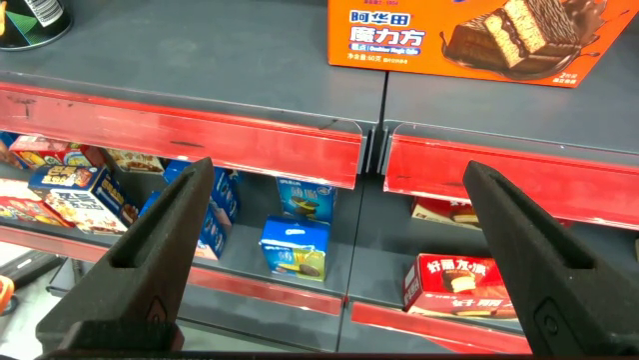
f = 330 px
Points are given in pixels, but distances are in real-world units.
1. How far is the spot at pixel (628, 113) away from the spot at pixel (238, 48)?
Approx. 281 mm
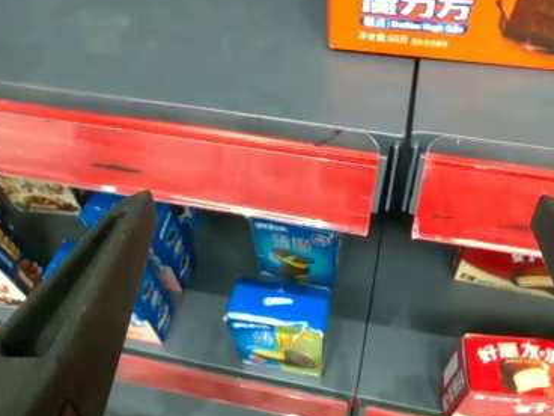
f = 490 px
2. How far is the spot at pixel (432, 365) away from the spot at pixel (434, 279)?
Approx. 110 mm
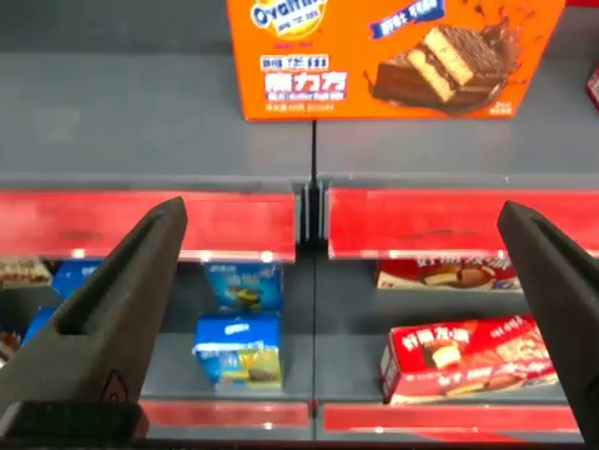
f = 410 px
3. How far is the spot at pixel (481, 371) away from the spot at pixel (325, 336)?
Approx. 220 mm
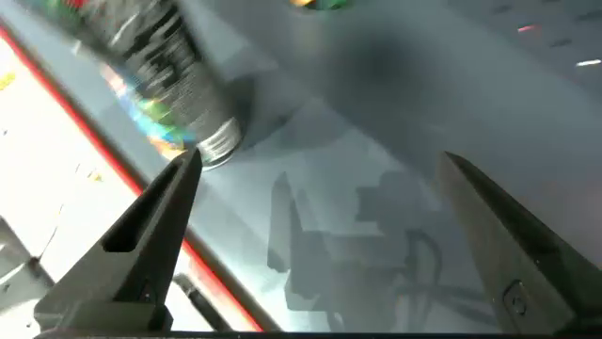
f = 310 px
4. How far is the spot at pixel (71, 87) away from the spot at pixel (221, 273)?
Approx. 213 mm
